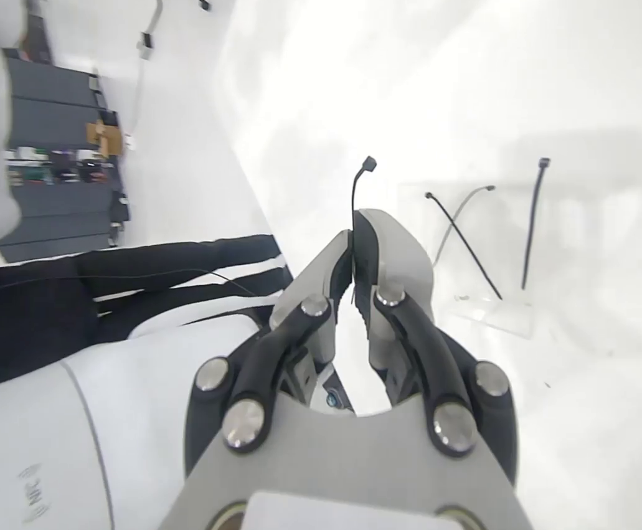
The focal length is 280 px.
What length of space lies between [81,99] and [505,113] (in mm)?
5106

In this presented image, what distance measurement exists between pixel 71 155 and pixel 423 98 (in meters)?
5.029

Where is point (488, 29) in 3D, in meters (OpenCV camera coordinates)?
(0.112, -0.158, 0.155)

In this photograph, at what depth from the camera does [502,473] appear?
5.4cm

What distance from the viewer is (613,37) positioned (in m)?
0.116

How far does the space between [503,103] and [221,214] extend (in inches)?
87.02

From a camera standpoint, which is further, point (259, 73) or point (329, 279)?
point (259, 73)

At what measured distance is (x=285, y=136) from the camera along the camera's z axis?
340mm

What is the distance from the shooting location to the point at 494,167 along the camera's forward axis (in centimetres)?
17.7

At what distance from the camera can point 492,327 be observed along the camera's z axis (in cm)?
20.8

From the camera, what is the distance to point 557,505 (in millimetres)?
206

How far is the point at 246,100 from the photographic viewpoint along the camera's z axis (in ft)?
1.257

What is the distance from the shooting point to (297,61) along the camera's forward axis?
296 mm

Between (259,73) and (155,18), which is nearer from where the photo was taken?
(259,73)

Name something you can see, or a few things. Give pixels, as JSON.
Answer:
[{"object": "black zip tie", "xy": [369, 164]}, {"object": "clear tray", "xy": [507, 319]}]

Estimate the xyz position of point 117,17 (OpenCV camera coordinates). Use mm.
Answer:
(-2154, -2642, 2873)

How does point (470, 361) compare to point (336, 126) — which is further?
point (336, 126)

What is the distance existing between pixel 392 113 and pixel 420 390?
0.759ft
